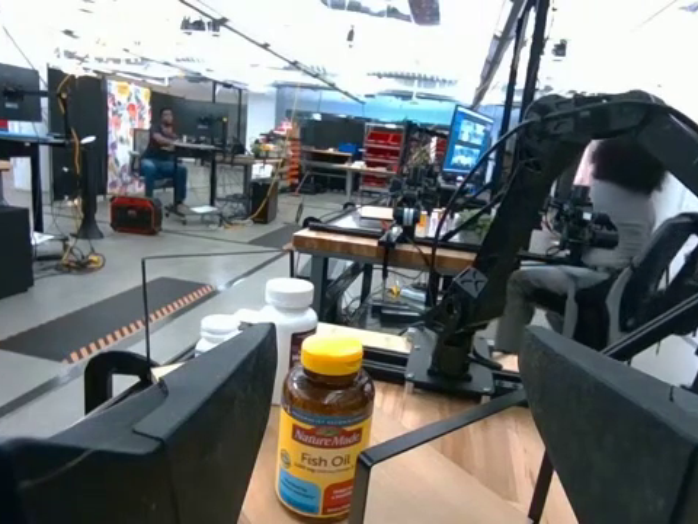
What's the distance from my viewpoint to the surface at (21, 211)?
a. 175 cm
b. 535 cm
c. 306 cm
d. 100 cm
c
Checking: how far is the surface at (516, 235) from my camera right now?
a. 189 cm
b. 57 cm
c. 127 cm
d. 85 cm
b
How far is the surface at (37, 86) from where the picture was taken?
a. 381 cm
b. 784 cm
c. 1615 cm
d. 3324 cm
a
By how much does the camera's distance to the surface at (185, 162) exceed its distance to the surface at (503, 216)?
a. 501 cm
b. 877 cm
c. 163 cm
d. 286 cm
a
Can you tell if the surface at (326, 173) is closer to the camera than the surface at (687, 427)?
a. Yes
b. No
b
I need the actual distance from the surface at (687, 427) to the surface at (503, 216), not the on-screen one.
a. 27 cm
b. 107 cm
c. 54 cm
c
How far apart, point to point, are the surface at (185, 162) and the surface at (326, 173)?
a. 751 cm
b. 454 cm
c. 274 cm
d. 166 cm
d
